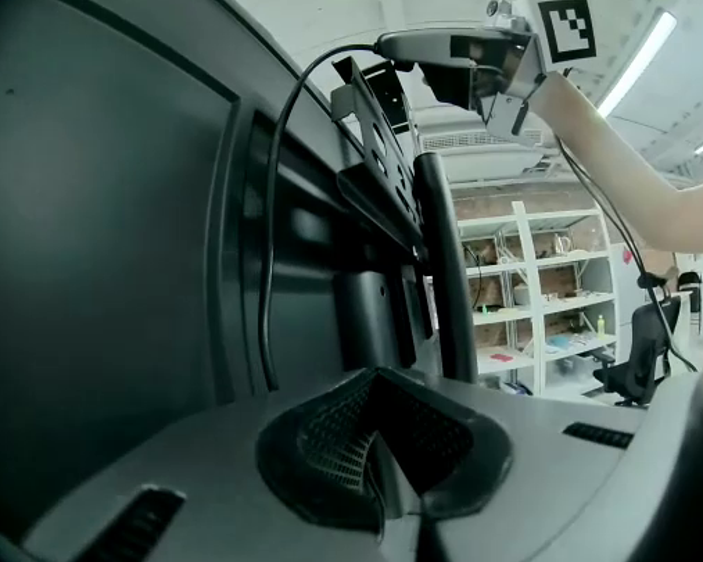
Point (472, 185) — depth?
6.9 feet.
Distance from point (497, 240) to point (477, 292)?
2.1 feet.
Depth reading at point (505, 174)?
6.3 feet.
